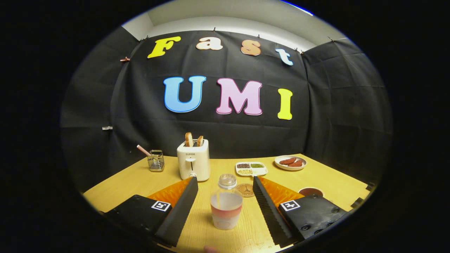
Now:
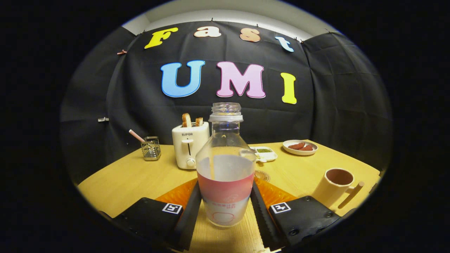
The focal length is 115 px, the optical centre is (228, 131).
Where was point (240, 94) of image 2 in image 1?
[238, 111]
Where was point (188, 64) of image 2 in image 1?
[190, 79]
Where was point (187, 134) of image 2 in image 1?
[191, 154]
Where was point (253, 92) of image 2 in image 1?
[250, 109]
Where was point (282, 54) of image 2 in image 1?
[281, 69]
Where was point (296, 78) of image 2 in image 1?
[293, 94]
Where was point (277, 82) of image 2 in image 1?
[274, 98]
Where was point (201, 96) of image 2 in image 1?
[202, 112]
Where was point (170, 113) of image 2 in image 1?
[172, 127]
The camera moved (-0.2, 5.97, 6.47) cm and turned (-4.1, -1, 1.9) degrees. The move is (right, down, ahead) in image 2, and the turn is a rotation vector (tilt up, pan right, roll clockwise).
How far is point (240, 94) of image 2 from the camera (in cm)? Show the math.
In image 1: (238, 111)
Lens distortion: too large to triangulate
Depth by eye ≈ 73.1 cm
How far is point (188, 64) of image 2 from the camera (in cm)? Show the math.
In image 1: (190, 79)
Lens distortion: too large to triangulate
Depth by eye ≈ 62.2 cm
